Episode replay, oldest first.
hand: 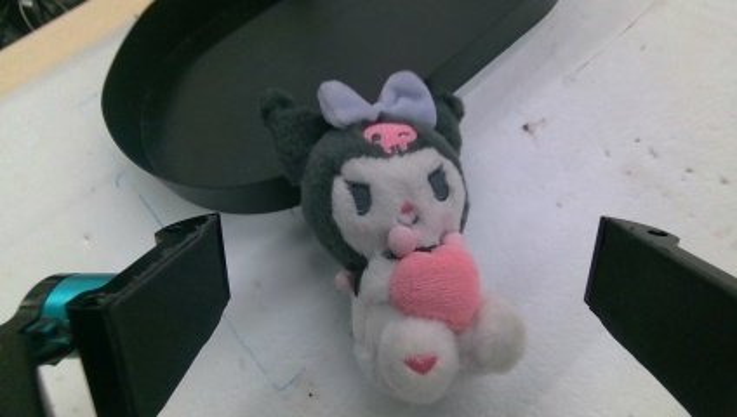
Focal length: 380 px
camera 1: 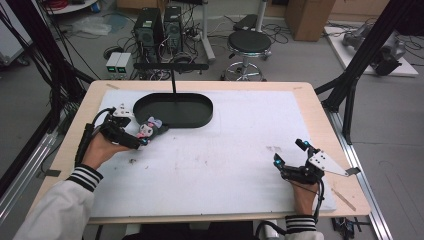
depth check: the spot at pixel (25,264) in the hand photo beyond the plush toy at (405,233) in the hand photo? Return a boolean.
True
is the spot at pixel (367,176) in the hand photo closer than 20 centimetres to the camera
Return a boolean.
True
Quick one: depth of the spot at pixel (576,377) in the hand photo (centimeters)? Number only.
14.4
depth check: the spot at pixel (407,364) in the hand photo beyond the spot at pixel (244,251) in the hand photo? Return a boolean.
False
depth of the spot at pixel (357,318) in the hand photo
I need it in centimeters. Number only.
12.9
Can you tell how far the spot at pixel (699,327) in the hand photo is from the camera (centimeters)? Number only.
6.6
